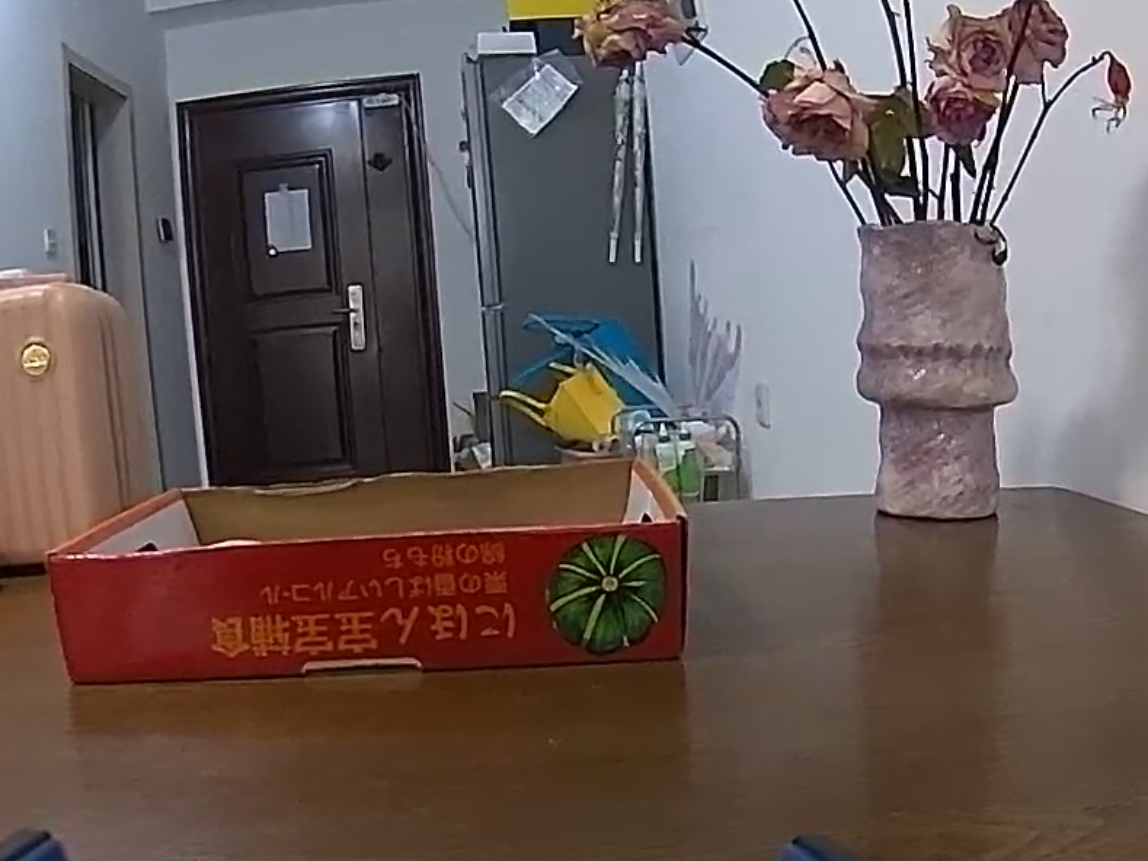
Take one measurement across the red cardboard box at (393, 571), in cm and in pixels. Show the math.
Actual size ≈ 32.6 cm
Endpoints: (51, 591), (690, 555)
Size in the image = sqrt((690 - 51)^2 + (591 - 555)^2) = 640 px
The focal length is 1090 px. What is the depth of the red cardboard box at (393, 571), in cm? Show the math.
Distance from the camera = focal length * actual size / size in the image = 1090 * 32.6 / 640 = 55.5 cm
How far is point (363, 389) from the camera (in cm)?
516.2
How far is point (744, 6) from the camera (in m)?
1.889
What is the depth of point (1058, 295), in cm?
91.0
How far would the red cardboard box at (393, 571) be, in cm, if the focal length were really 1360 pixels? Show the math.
Distance from the camera = focal length * actual size / size in the image = 1360 * 32.6 / 640 = 69.3 cm
